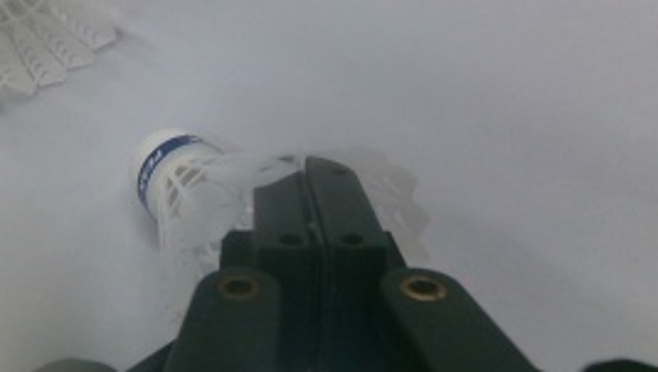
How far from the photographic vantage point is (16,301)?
13.8 centimetres

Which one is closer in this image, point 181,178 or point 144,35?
point 181,178

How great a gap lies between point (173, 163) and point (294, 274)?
0.08 m

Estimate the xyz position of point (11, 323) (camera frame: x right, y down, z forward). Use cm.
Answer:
(-8.6, 3.8, 13.5)

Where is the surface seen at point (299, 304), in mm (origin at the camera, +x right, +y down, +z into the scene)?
(-5, 18, 84)

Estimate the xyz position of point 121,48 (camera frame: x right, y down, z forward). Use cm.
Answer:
(-7.7, -5.1, 18.9)

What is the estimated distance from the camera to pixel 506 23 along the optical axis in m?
0.21

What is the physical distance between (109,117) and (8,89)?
1.60 inches

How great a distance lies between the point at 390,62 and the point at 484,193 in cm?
5.8

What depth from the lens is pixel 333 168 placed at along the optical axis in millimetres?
121

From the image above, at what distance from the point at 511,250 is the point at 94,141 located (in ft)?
0.43

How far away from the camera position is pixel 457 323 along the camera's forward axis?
69 mm

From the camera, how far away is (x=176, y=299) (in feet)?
0.45

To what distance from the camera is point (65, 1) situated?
192mm

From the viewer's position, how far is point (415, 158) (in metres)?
0.17

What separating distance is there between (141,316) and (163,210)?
29 millimetres

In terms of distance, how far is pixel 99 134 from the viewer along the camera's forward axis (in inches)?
6.66

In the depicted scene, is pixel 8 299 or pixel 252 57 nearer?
pixel 8 299

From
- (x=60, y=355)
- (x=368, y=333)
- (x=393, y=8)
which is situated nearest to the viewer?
(x=368, y=333)

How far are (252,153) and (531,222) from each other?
0.280ft

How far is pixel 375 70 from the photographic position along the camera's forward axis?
19.3 cm

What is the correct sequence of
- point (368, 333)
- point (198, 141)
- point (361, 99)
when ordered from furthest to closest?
point (361, 99) → point (198, 141) → point (368, 333)

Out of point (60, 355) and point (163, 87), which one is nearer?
point (60, 355)
